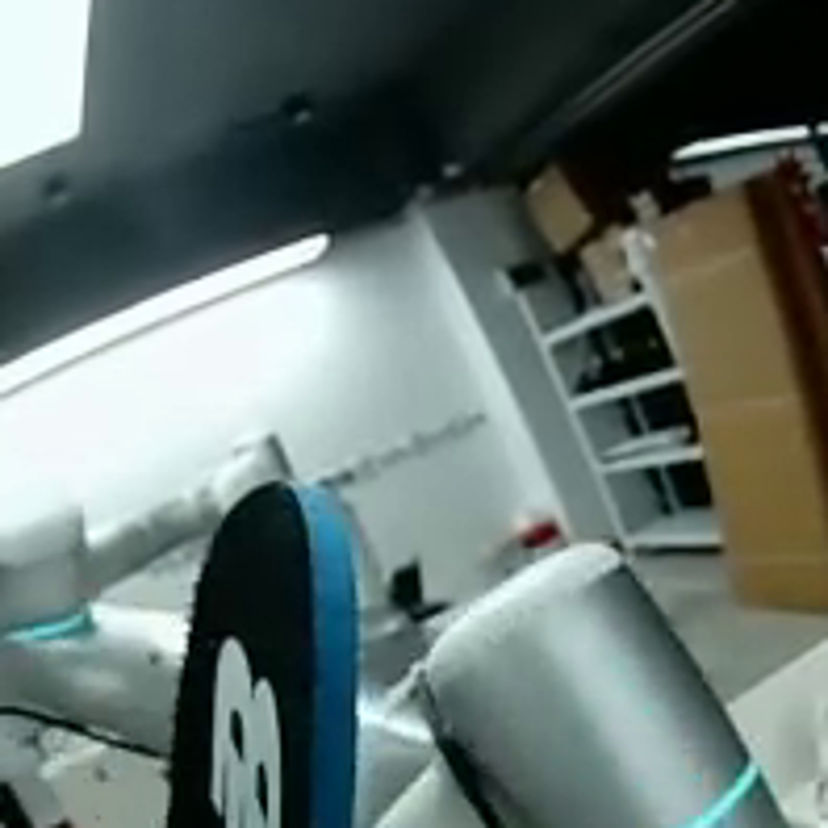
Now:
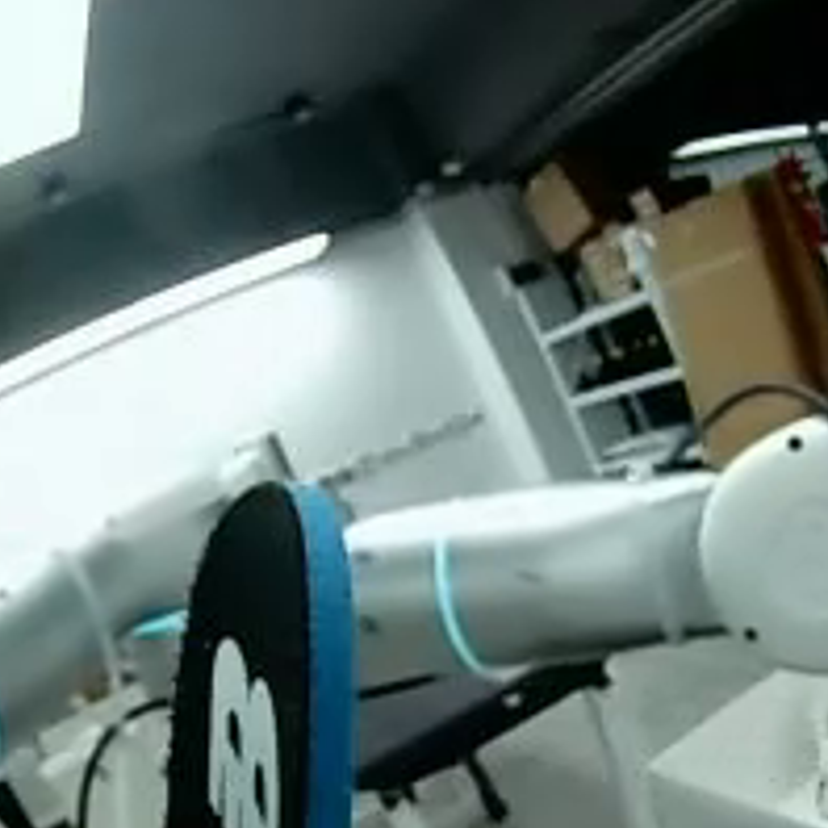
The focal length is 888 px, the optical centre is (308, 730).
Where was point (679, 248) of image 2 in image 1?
[679, 250]
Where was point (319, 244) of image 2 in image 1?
[319, 246]
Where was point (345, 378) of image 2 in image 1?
[345, 380]
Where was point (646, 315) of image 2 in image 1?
[646, 317]
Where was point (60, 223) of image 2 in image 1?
[61, 224]
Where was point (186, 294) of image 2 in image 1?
[186, 296]
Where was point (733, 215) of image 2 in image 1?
[734, 216]
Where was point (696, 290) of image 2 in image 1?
[696, 292]
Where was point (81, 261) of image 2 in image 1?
[82, 263]
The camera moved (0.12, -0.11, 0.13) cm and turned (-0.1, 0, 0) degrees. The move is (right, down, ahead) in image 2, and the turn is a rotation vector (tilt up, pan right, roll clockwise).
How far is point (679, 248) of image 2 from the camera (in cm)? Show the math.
Match in image 1: (679, 250)
Lens distortion: too large to triangulate
Depth ≈ 315.7 cm
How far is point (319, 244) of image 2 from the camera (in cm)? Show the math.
Match in image 1: (319, 246)
Lens distortion: too large to triangulate
Depth ≈ 459.2 cm
